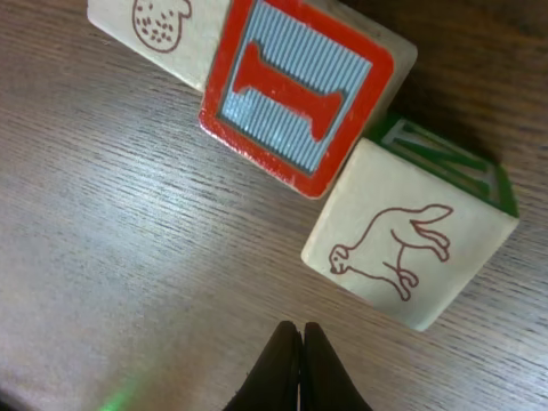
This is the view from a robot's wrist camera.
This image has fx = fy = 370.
Q1. Check whether the dog drawing located at (403,246) lies at a greater depth than pixel (98,317). Format: JSON
A1. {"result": false}

Q2. What is the distance between the camera and pixel (230,117)? (Unit: cm) Format: JSON
A2. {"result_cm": 7.1}

Q3. depth of pixel (148,193)
(Unit: cm) Format: JSON
A3. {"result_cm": 13.5}

Q4. Depth of pixel (48,315) from the viewer? (Unit: cm) Format: JSON
A4. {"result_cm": 20.6}

Q5. Along the viewing direction, how far away is pixel (330,77)? (Unit: cm) Format: JSON
A5. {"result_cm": 6.0}

Q6. Nearer to camera: pixel (441,305), or pixel (339,354)? Format: JSON
A6. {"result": "pixel (441,305)"}

